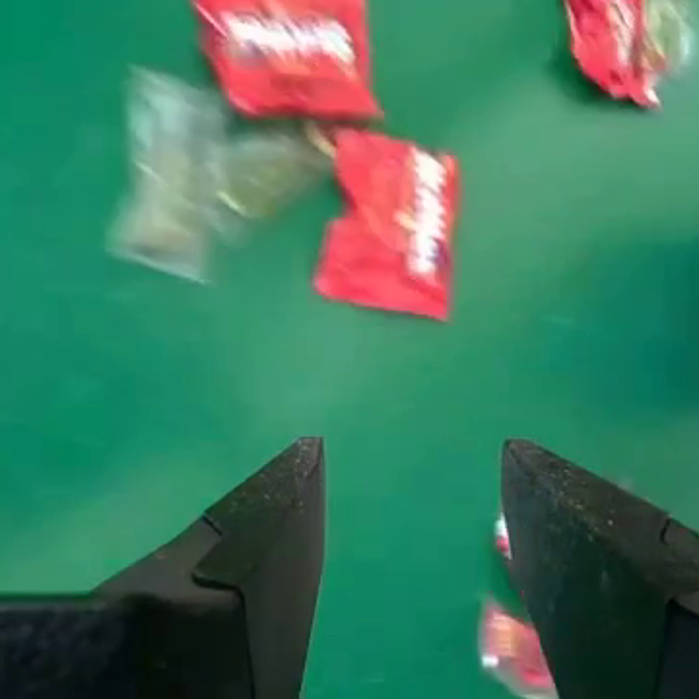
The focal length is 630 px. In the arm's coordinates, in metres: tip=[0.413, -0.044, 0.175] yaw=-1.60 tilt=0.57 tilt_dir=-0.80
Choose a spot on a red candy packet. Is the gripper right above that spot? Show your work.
Red candy packet: at (385, 265)
Spot straight below the gripper: (217, 418)
Offset right in the image ~ 0.075 m
Offset up in the image ~ 0.069 m
Image right, in the arm's axes = (cos(yaw), sin(yaw)) = (cos(-1.60), sin(-1.60)) = (-0.029, -1.000)
Image up, in the arm's axes = (-sin(yaw), cos(yaw)) = (1.000, -0.029)
Move = offset right * image right + offset up * image up = 0.075 * (-0.029, -1.000) + 0.069 * (1.000, -0.029) = (0.067, -0.077) m
Target = tip + move = (0.413, -0.044) + (0.067, -0.077) = (0.480, -0.121) m
Distance to move = sqrt(0.067**2 + (-0.077)**2) = 0.102 m
Lined up (within 0.02 m)? 0.102 >= 0.02, so no
